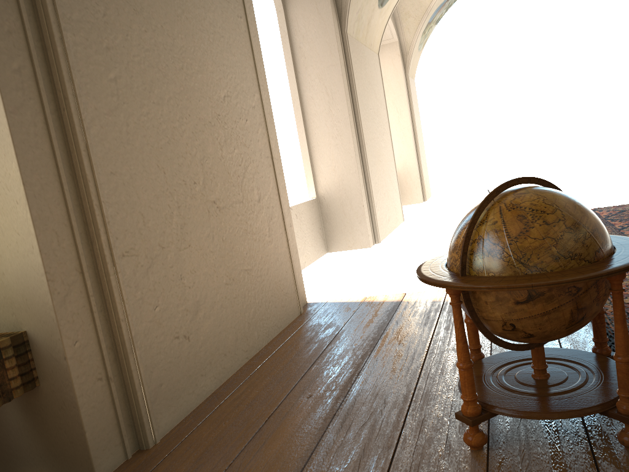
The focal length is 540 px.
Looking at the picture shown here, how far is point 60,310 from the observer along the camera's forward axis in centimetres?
330

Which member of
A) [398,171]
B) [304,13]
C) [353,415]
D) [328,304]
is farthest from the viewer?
[398,171]

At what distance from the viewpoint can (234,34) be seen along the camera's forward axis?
584 cm

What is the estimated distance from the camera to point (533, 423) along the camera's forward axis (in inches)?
127

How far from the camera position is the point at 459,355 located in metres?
2.99

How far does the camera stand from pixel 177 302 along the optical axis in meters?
4.28

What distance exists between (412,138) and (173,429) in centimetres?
1521

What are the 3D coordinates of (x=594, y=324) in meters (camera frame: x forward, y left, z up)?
(3.48, -1.79, -0.50)

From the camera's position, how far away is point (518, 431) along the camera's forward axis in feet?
10.4

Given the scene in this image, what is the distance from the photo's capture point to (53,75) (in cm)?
343

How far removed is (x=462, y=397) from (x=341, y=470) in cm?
79

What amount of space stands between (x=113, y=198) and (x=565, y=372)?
3.11m

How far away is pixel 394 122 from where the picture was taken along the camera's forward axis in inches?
704

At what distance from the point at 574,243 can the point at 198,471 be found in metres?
2.54

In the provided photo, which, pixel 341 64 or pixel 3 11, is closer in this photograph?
pixel 3 11

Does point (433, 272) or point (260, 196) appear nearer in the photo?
point (433, 272)

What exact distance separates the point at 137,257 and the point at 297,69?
7.56 meters

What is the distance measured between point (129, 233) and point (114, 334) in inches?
27.8

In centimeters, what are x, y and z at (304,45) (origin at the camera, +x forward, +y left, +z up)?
(1040, 18, 384)

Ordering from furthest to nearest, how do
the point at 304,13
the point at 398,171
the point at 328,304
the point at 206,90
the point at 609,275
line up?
the point at 398,171, the point at 304,13, the point at 328,304, the point at 206,90, the point at 609,275

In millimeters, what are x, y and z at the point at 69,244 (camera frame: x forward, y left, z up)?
(3424, 1543, 12)

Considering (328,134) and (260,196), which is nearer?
(260,196)

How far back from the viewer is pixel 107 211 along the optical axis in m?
3.66
